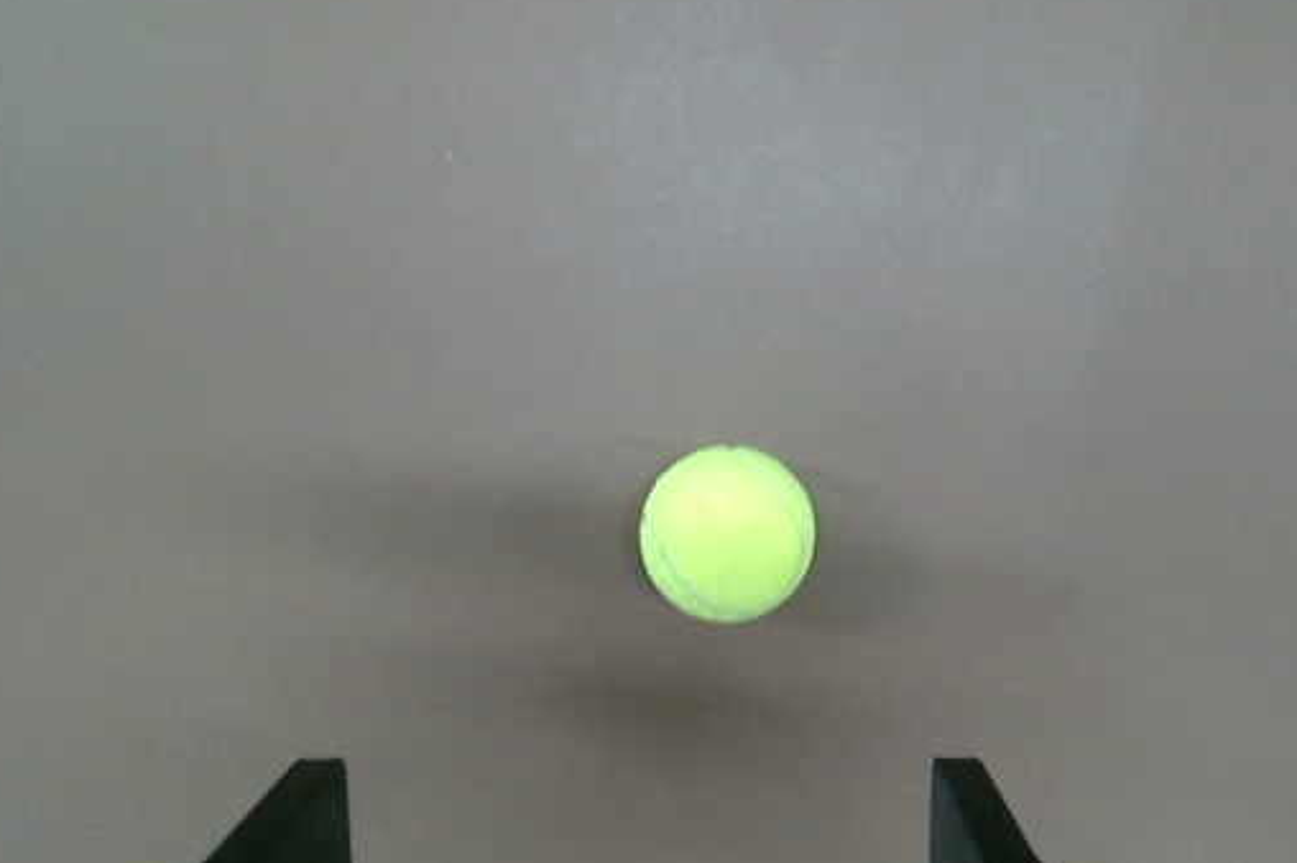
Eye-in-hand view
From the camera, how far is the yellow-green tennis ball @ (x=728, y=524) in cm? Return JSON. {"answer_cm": 35.2}
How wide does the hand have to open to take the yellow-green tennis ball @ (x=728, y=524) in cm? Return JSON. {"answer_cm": 6.2}
